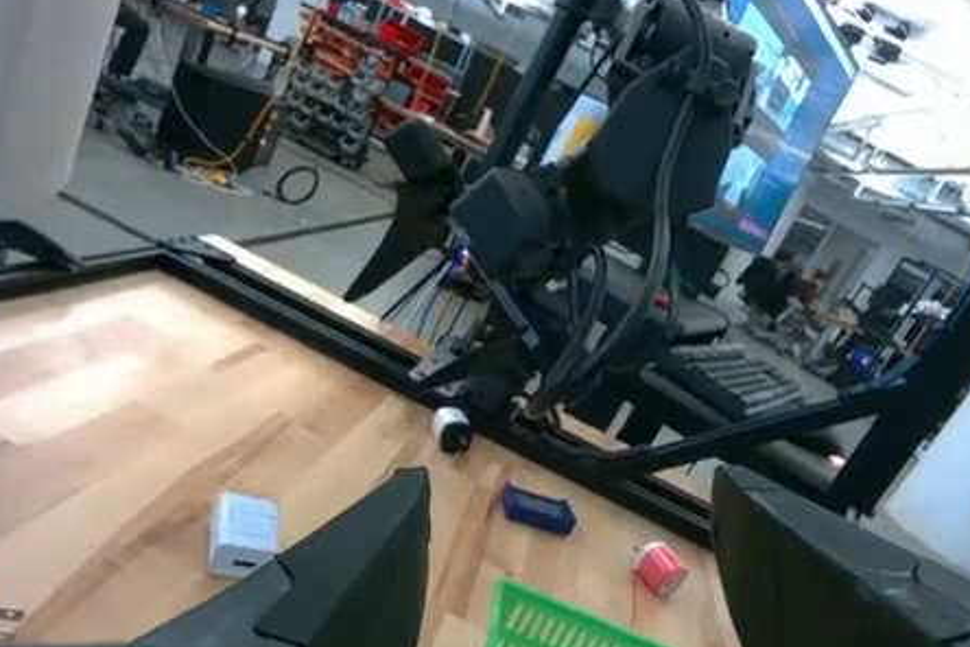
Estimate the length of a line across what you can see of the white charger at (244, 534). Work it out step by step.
Physical size ≈ 3.6 cm
Edge pixels: (210, 534), (278, 534)
Size in pixels = 278 - 210 = 68 px
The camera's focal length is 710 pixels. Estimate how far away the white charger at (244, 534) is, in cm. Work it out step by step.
Depth = focal length · physical size / size in pixels = 710 · 3.6 / 68 = 37.6 cm
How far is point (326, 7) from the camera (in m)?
4.71
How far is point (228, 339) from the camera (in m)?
0.65
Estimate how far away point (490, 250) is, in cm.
35.8
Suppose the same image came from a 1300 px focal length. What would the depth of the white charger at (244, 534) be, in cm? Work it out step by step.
Depth = focal length · physical size / size in pixels = 1300 · 3.6 / 68 = 68.8 cm
